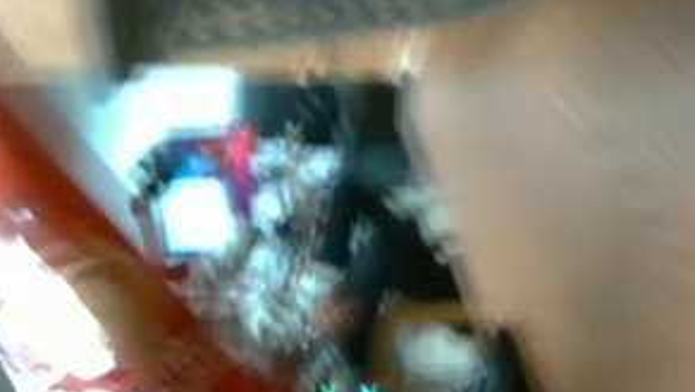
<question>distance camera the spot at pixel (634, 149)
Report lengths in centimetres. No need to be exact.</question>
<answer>39 centimetres</answer>
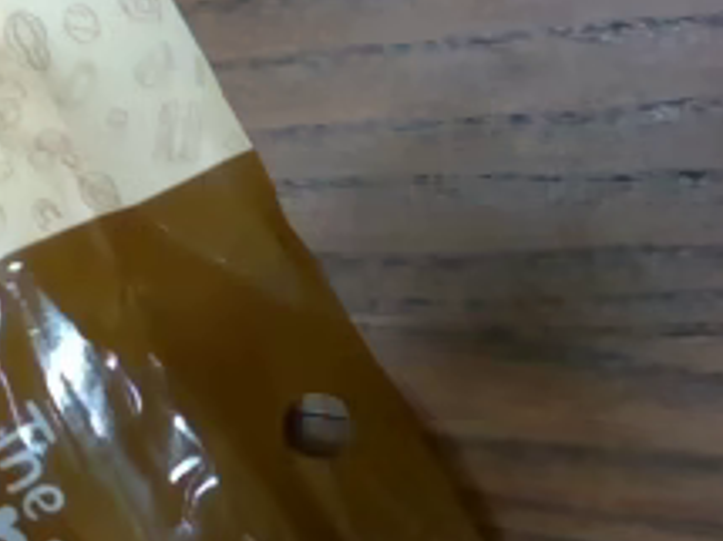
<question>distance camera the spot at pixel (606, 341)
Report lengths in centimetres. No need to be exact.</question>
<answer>14 centimetres</answer>
